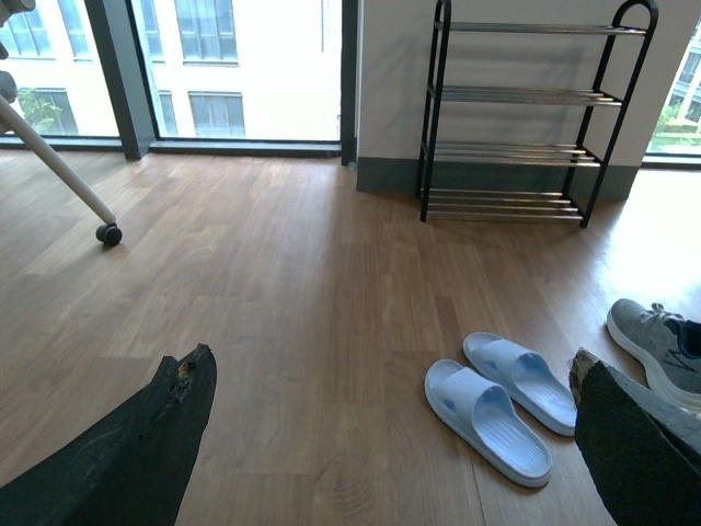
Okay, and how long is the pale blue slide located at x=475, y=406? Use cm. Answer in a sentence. I'd say 23.3 centimetres.
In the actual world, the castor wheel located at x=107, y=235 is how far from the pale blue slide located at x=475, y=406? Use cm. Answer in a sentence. The distance is about 103.1 centimetres.
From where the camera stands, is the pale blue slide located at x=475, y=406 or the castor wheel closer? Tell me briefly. Closer: the pale blue slide
